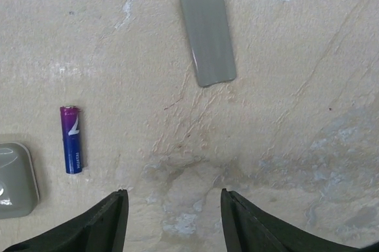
Q1. To center the gripper on the narrow grey cover strip located at 207,35, go left or right?
A: right
B: left
A1. A

Q2. What is the distance between the camera and the narrow grey cover strip located at 207,35?
A: 16 centimeters
B: 26 centimeters
C: 43 centimeters
A2. A

